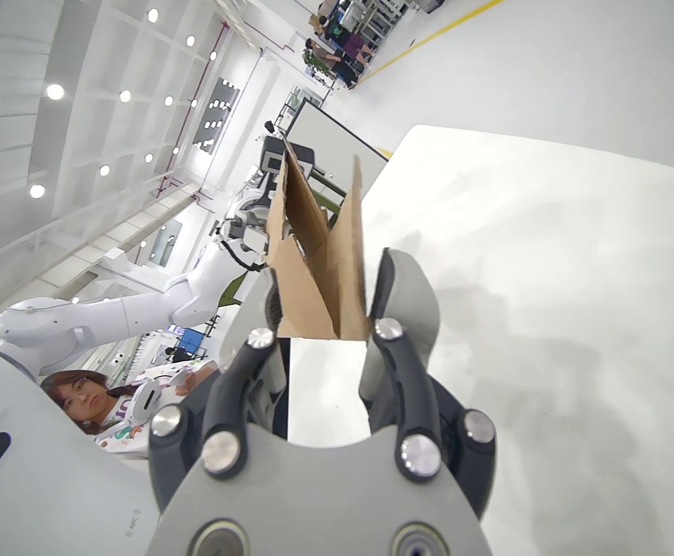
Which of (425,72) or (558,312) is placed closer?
(558,312)

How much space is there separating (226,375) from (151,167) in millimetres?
7826

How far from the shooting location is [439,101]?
6.003 ft

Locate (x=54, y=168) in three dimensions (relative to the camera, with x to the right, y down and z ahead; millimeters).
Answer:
(-4592, -1763, 3790)

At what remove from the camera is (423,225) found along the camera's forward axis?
401 millimetres

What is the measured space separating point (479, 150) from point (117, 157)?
684.3 cm

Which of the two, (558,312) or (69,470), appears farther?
(69,470)

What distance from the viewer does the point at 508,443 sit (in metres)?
0.192

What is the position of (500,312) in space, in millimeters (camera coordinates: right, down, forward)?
(150, 31, 240)

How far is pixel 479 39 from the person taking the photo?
5.622 feet

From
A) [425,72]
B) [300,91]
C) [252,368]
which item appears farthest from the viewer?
[300,91]

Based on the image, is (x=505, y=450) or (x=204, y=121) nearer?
(x=505, y=450)

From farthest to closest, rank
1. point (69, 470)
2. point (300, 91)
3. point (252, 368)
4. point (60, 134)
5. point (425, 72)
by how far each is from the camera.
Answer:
point (300, 91) → point (60, 134) → point (425, 72) → point (69, 470) → point (252, 368)

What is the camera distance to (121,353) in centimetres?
447.8

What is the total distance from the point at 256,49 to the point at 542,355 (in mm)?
7662

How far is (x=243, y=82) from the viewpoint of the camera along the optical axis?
5699mm

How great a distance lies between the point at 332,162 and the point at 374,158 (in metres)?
0.262

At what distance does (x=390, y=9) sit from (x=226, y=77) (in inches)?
154.55

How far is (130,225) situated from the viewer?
222.77 inches

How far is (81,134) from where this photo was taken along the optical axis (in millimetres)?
3914

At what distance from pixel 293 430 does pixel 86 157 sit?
244.65 inches

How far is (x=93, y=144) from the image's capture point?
4.219 m

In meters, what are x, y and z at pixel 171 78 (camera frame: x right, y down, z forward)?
(-3.476, -4.188, 5.033)
